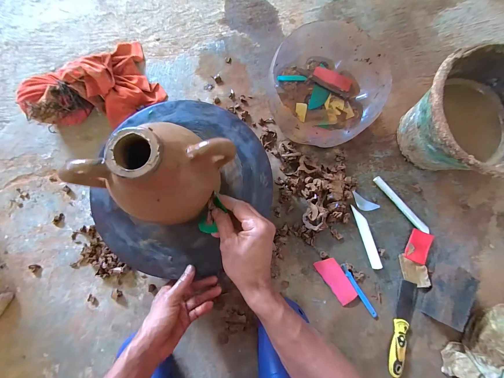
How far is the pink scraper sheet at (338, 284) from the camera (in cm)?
50.0
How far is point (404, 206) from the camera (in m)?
0.522
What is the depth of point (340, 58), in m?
0.440
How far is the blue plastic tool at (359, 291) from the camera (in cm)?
49.8
